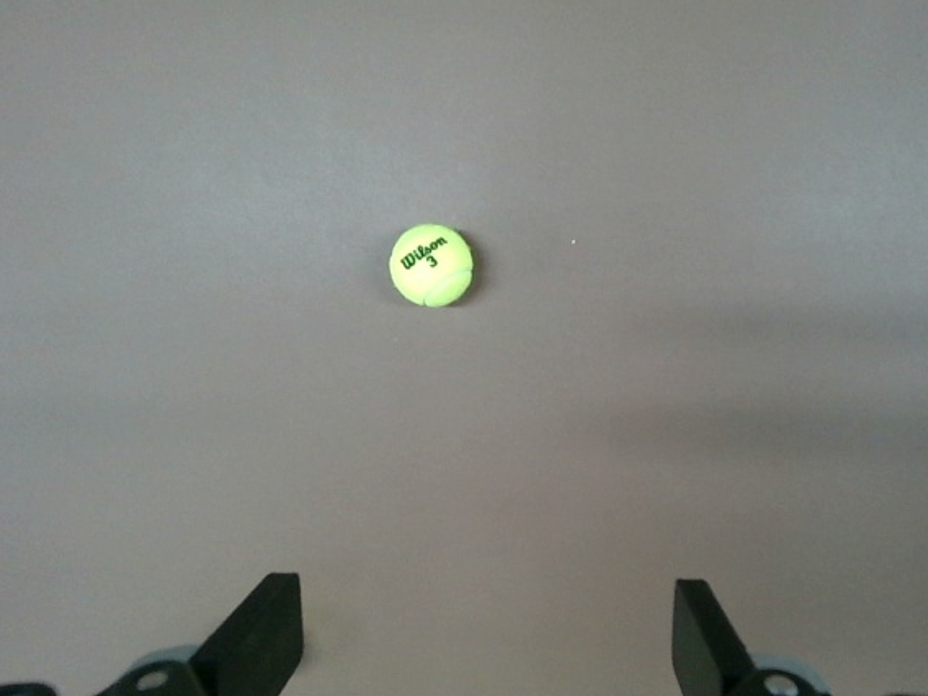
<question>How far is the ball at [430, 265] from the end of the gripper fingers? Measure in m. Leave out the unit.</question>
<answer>0.384</answer>
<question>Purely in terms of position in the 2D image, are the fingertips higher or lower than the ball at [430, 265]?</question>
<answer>lower</answer>
